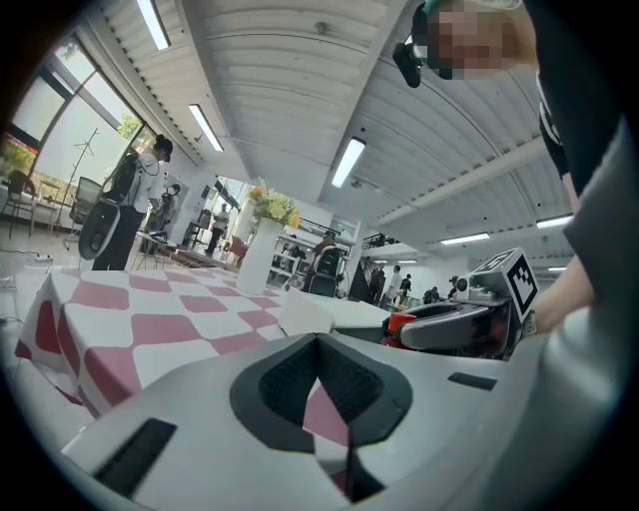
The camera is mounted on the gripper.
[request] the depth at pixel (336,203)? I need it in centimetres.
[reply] 414.1 cm
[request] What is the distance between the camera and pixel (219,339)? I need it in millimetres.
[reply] 167 mm
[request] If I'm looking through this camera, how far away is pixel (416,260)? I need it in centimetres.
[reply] 503.3 cm
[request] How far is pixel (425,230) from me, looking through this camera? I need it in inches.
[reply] 146.4 in
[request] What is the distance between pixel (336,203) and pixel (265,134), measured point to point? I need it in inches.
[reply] 99.5 in
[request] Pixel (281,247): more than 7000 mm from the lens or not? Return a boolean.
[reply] False
